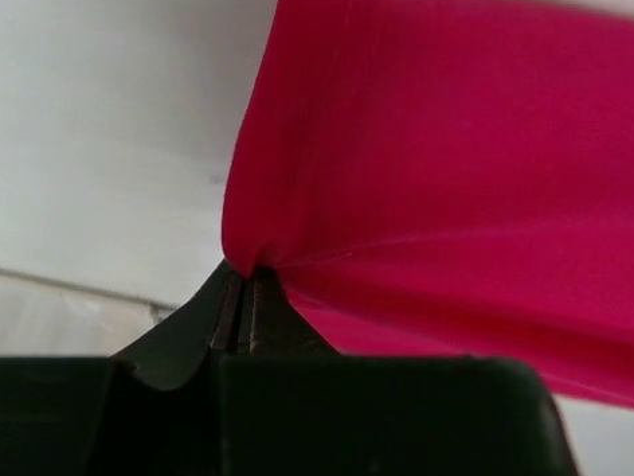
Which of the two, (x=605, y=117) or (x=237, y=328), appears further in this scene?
(x=605, y=117)

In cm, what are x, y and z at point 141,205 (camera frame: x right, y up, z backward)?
(-6.9, 1.3, -20.2)

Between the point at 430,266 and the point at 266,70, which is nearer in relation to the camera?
the point at 266,70

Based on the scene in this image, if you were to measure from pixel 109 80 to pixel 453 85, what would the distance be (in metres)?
0.09

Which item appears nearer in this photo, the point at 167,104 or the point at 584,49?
the point at 584,49

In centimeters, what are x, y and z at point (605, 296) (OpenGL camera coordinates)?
(9.4, -1.9, -18.2)

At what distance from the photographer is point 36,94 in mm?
152

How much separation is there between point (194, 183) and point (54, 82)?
5.7cm

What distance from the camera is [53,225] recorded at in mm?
227

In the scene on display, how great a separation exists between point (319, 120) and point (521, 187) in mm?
60

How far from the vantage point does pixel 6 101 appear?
0.16 meters

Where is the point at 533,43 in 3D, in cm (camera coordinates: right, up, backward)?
(4.7, 4.3, -11.8)

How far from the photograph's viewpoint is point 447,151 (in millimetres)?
143

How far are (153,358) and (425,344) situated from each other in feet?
0.49

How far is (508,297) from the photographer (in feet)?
0.61

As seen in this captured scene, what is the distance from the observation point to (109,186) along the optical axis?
192 mm

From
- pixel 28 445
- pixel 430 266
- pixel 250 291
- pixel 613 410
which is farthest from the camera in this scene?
pixel 613 410

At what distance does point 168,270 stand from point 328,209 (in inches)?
4.89

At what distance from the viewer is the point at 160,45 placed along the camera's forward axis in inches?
5.10

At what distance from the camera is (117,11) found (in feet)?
0.40

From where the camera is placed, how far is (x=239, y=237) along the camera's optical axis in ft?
0.48

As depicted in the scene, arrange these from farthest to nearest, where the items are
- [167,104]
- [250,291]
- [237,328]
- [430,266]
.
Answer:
1. [430,266]
2. [167,104]
3. [250,291]
4. [237,328]

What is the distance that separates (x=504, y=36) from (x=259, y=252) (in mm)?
80
